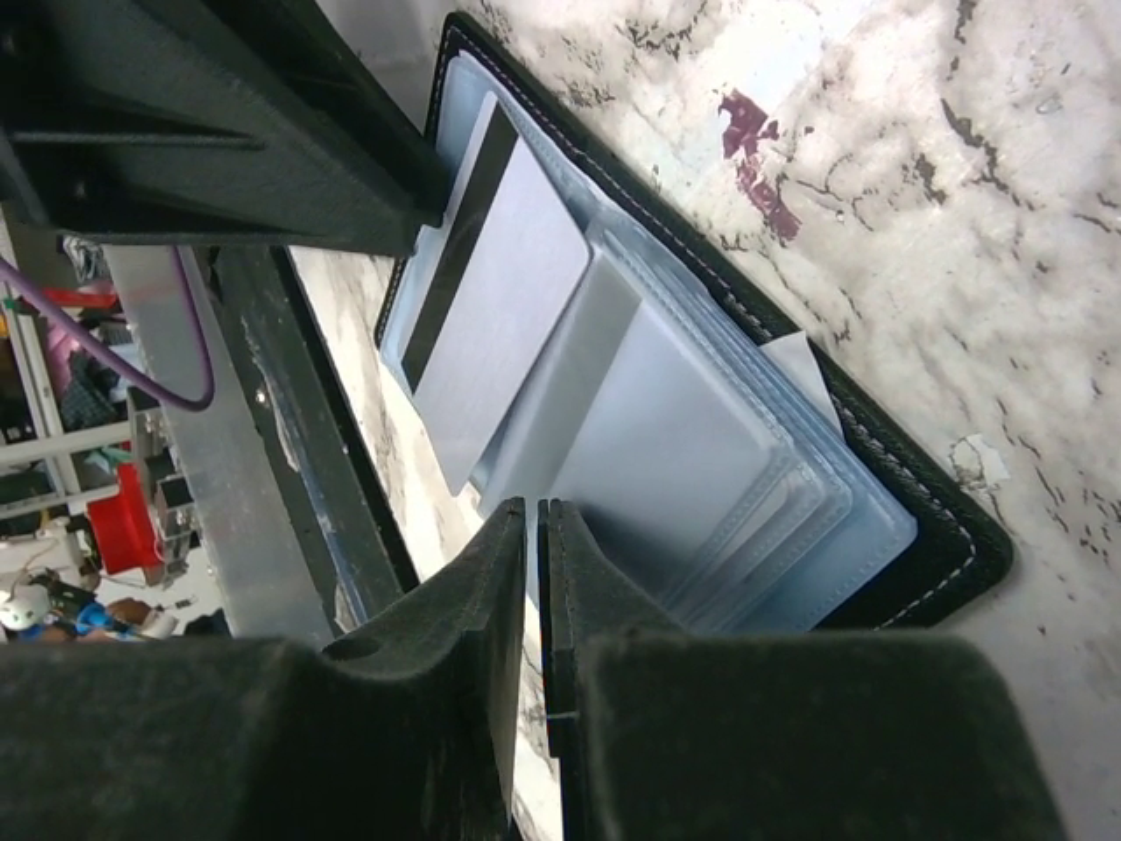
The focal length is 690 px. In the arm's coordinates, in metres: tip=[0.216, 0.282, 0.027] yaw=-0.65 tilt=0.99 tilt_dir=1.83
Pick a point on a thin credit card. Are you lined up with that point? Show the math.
Thin credit card: at (512, 263)
Where the gripper would land if lowered vertically: (601, 491)
Gap right in the image ≈ -0.016 m
Gap up in the image ≈ 0.052 m
Image right, in the arm's axes = (cos(yaw), sin(yaw)) = (cos(-0.65), sin(-0.65)) = (0.796, -0.605)
Image up, in the arm's axes = (-sin(yaw), cos(yaw)) = (0.605, 0.796)
Move = gap right * image right + gap up * image up = -0.016 * (0.796, -0.605) + 0.052 * (0.605, 0.796) = (0.019, 0.051) m
Goal = tip + move = (0.216, 0.282) + (0.019, 0.051) = (0.235, 0.333) m
Length of the move = sqrt(0.019^2 + 0.051^2) = 0.054 m
Lined up (within 0.02 m)? 0.054 >= 0.02, so no
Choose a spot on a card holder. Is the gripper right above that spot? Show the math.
Card holder: at (958, 556)
Where the gripper would land if lowered vertically: (601, 491)
Gap right in the image ≈ 0.079 m
Gap up in the image ≈ 0.019 m, ignoring height (the point only appears below the landing spot because of the viewpoint)
Image right, in the arm's axes = (cos(yaw), sin(yaw)) = (cos(-0.65), sin(-0.65)) = (0.796, -0.605)
Image up, in the arm's axes = (-sin(yaw), cos(yaw)) = (0.605, 0.796)
Move = gap right * image right + gap up * image up = 0.079 * (0.796, -0.605) + 0.019 * (0.605, 0.796) = (0.074, -0.033) m
Goal = tip + move = (0.216, 0.282) + (0.074, -0.033) = (0.290, 0.249) m
Length of the move = sqrt(0.074^2 + (-0.033)^2) = 0.081 m
Lined up (within 0.02 m)? 0.081 >= 0.02, so no
